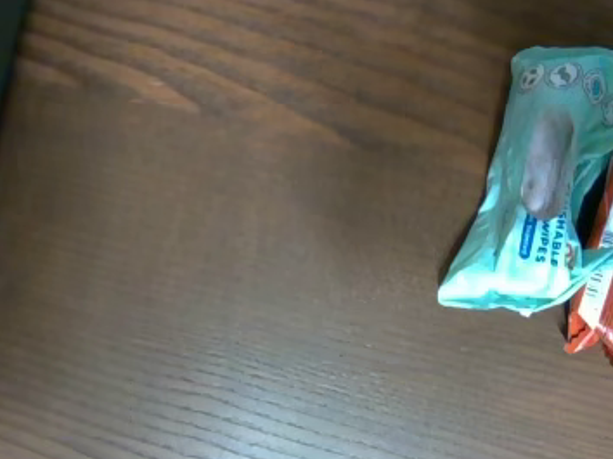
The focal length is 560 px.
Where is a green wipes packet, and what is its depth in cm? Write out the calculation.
Pixel: (586, 97)
Opposite edges: (520, 313), (604, 51)
Size in pixels = √((604 − 520)² + (313 − 51)²) = 275 px
True size ≈ 11.0 cm
Distance = focal length × true size / size in pixels = 560 × 11.0 / 275 = 22.4 cm
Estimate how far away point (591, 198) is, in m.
0.246
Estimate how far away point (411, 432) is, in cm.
27.3
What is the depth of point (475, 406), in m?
0.272
